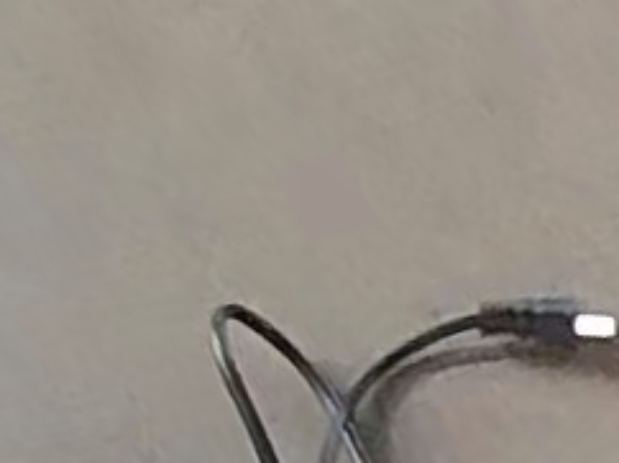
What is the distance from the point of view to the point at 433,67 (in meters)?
0.758

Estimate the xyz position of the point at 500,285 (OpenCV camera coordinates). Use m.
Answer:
(0.084, 0.024, 0.661)

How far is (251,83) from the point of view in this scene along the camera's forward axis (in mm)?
759

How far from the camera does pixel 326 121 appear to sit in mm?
739

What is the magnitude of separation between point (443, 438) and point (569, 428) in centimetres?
5.2

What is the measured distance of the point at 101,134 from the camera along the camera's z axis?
75.4 cm

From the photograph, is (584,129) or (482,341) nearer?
(482,341)

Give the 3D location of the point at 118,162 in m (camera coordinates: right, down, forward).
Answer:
(-0.092, -0.033, 0.742)

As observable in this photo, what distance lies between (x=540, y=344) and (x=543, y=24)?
20.5cm

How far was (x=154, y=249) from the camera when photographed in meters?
0.697

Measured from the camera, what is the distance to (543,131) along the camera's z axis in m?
0.725

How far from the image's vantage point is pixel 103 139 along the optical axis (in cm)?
75.2

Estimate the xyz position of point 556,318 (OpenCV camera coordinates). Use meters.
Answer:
(0.105, 0.037, 0.636)

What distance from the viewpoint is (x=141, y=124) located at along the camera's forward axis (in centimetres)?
75.4

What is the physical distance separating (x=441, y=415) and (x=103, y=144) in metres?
0.230

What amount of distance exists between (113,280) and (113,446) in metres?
0.088

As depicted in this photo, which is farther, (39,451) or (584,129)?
(584,129)

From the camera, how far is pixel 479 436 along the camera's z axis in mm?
623

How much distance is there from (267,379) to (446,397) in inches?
2.99

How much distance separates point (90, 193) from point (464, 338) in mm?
205
